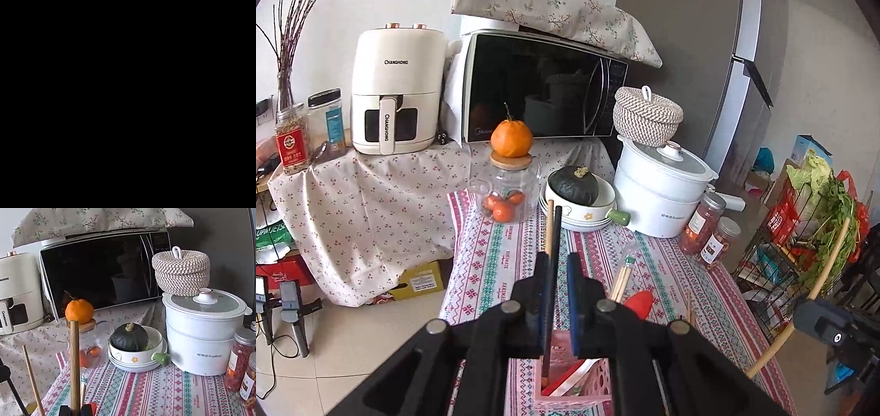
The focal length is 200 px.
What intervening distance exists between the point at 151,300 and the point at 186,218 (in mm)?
350

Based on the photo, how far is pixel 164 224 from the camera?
2.085 ft

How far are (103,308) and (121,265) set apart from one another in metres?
0.160

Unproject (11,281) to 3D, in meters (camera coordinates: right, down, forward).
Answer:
(-0.382, -0.123, 0.595)

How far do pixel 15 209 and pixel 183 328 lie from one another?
84.9 cm

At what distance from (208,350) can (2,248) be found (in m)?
0.895

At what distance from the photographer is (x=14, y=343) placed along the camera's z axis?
2.093 ft

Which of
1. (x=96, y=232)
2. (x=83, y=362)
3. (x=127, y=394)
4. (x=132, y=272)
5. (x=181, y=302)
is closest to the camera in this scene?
(x=127, y=394)

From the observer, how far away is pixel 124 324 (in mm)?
561

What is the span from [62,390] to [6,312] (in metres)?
0.320

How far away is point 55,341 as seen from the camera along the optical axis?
692mm

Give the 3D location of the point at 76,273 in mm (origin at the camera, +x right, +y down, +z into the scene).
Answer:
(-157, -125, 617)

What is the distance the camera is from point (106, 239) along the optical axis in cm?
61.9

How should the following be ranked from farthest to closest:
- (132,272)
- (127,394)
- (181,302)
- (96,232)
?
1. (132,272)
2. (96,232)
3. (181,302)
4. (127,394)

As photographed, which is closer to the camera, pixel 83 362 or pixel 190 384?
pixel 190 384

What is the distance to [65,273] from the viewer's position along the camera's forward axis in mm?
604

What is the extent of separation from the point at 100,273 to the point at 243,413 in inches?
22.45

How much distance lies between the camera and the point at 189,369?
48.9 cm

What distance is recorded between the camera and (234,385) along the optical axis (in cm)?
41.7

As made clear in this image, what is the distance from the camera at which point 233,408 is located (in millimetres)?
377

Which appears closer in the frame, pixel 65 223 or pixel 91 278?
pixel 65 223

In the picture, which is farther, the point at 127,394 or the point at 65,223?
the point at 65,223

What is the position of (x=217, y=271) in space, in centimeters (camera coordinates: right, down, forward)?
(35.5, -17.4, 72.8)
